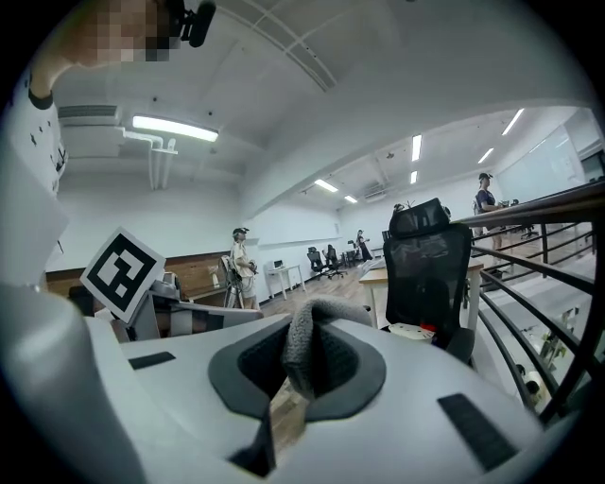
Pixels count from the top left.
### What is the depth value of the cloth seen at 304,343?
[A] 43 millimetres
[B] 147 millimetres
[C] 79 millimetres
C

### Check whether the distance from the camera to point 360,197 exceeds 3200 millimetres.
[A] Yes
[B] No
A

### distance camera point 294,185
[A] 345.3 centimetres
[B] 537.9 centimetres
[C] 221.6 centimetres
C

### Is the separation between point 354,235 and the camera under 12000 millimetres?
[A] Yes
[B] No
A

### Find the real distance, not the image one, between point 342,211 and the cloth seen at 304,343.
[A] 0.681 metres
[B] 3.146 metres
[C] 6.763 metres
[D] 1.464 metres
C

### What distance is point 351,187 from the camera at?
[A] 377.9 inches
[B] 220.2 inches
B

